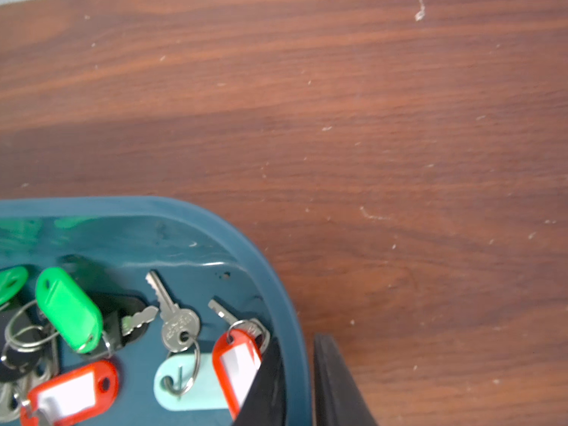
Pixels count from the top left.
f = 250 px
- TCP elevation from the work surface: 35 millimeters
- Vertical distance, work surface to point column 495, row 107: 0 millimeters
